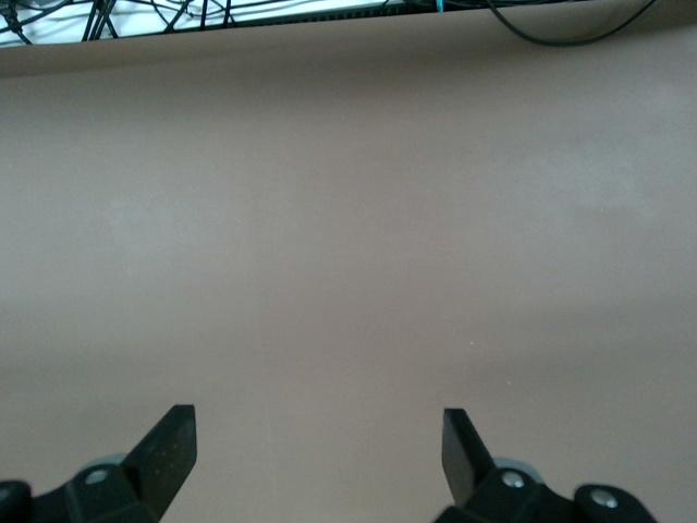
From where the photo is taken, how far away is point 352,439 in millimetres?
609

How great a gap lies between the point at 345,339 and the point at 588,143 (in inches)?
17.35

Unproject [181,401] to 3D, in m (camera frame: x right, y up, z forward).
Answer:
(-0.248, -0.202, 0.612)

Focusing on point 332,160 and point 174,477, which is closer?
point 174,477

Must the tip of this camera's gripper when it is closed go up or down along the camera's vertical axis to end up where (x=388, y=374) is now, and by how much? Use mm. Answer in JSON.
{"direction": "down", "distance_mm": 99}

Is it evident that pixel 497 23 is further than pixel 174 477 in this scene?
Yes

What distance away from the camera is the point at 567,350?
0.598m

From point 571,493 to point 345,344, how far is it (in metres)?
0.388

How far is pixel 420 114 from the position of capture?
0.591m

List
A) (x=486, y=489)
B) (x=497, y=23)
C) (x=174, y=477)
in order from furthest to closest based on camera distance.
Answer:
(x=497, y=23) → (x=174, y=477) → (x=486, y=489)

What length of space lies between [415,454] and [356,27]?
615mm

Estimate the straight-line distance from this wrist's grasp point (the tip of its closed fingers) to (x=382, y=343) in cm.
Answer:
44.6

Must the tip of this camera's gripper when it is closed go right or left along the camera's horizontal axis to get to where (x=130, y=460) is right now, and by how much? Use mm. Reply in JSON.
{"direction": "left", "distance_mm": 50}

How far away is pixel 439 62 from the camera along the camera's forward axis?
23.17 inches

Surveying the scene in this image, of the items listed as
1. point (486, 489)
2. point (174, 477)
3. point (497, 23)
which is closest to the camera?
point (486, 489)

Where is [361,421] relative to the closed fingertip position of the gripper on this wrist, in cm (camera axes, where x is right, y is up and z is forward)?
(2.5, -16.8, 44.4)

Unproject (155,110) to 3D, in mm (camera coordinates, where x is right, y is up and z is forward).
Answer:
(-280, 218, 598)

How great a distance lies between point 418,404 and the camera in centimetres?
60.5

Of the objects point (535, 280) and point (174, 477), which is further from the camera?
point (535, 280)

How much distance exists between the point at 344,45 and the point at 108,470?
604 millimetres

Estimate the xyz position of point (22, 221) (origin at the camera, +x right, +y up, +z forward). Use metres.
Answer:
(-0.478, 0.060, 0.607)

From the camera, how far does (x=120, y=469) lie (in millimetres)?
113

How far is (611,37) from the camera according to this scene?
0.583m

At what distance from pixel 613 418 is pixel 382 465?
33.9cm

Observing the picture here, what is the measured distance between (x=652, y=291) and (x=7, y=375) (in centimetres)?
94.4

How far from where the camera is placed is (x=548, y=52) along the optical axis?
0.585m

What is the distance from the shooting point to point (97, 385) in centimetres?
61.3
